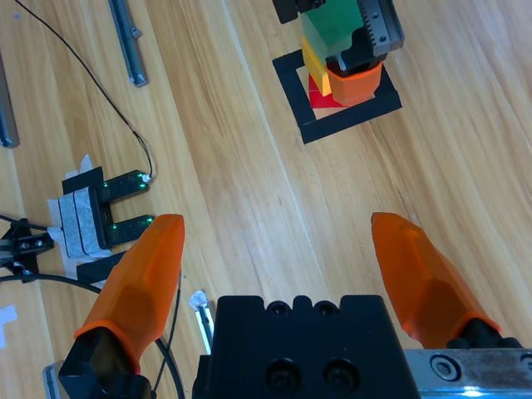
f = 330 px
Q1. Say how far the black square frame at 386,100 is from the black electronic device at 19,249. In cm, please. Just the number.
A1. 43.2

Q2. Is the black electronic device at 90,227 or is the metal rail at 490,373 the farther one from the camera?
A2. black electronic device

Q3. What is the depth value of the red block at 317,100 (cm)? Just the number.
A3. 32.6

